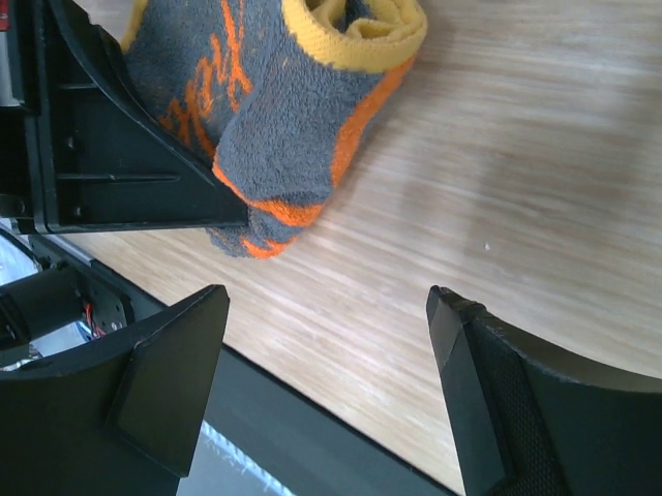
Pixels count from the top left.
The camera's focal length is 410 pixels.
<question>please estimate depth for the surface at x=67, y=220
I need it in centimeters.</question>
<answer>Roughly 17.2 centimeters.</answer>
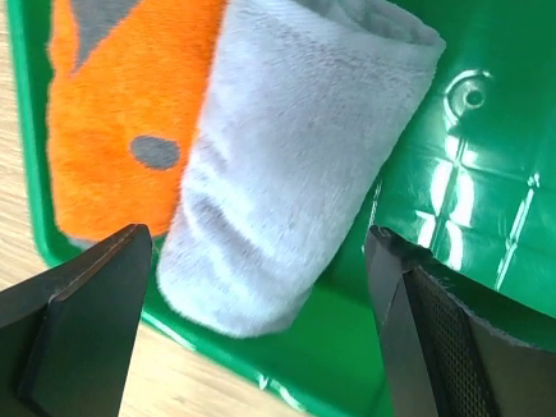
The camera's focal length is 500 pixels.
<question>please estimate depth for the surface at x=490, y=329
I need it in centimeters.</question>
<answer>Roughly 7.5 centimeters.</answer>
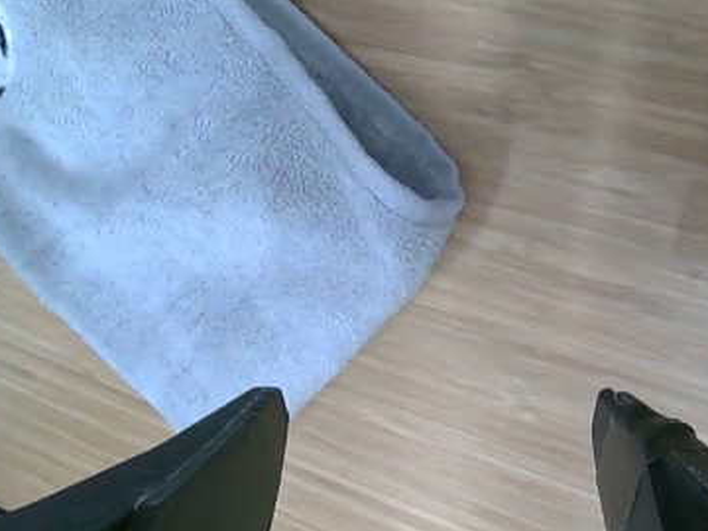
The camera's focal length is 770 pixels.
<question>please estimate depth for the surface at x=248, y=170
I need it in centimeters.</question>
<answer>Roughly 20.9 centimeters.</answer>
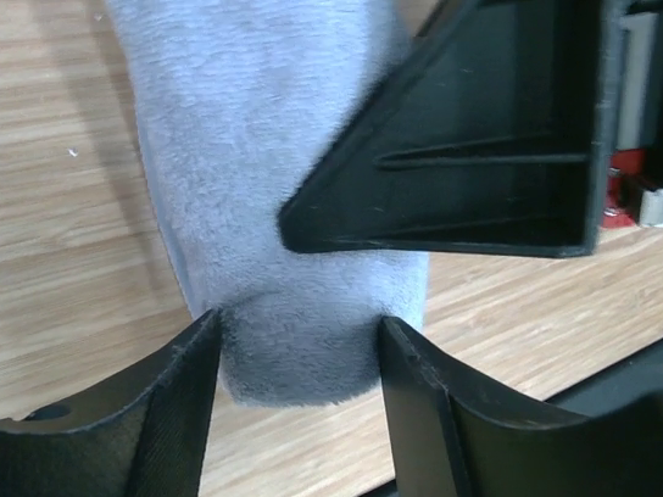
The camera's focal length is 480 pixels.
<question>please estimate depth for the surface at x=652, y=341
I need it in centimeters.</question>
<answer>Roughly 27.6 centimeters.</answer>
